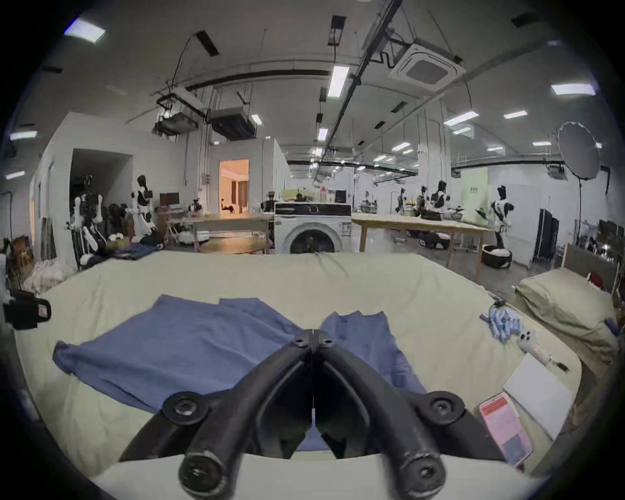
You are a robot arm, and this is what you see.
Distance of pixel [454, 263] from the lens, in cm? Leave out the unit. 261.1
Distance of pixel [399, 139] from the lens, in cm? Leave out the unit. 700.2
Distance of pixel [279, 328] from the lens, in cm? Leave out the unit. 36.7
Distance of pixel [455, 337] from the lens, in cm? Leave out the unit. 32.0
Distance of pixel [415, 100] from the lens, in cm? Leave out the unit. 479.7
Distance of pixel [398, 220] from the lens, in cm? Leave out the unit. 145.9
